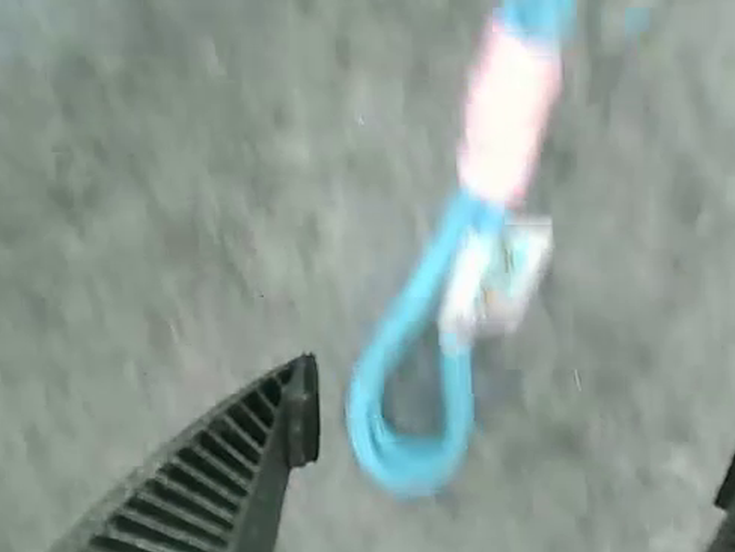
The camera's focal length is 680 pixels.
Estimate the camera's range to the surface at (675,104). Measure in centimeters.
Around 19.8 cm.

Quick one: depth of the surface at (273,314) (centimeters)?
Approximately 19.4 cm.

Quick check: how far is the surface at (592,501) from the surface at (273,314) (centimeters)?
roughly 11.5 cm

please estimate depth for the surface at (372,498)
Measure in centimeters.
Its depth is about 20.6 cm.

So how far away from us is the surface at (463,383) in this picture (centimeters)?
I'd estimate 20.1 cm.

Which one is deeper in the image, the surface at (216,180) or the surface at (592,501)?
The surface at (592,501) is further.

